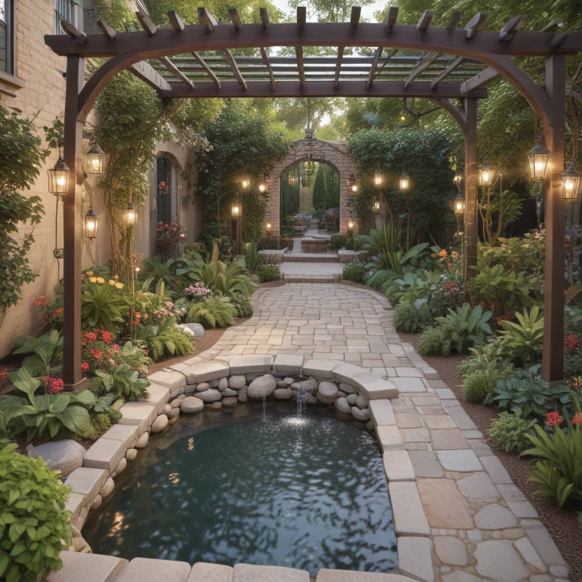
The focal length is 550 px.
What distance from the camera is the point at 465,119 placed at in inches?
301

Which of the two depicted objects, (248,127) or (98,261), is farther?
(248,127)

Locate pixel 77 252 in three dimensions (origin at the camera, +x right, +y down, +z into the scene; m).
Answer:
(-1.91, -0.34, 4.95)

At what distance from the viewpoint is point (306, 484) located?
4230 millimetres

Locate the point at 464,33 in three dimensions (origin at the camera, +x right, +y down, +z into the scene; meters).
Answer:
(1.54, -2.28, 4.91)

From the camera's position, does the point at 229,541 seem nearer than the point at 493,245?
Yes

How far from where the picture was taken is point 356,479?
14.1 feet

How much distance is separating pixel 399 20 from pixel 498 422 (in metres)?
14.7

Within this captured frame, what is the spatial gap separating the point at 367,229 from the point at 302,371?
33.7 feet

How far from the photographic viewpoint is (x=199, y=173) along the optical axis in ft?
46.4

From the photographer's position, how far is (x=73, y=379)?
4836 millimetres

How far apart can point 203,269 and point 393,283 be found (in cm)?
373

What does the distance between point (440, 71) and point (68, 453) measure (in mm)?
5862

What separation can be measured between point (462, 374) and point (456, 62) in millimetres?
3429

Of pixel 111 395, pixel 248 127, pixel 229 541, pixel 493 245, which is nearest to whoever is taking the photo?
pixel 229 541

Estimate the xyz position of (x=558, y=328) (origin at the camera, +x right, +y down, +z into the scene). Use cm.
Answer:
(233, 33, 480)

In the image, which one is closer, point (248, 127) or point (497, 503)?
point (497, 503)

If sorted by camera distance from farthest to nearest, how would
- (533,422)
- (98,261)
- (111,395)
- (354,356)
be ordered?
(98,261) > (354,356) > (111,395) > (533,422)

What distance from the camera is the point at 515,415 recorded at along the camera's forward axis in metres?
4.49

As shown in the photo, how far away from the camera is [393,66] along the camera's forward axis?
6816 mm

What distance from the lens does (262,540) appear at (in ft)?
11.5

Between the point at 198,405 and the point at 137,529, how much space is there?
2.17 metres

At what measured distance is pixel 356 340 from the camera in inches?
300
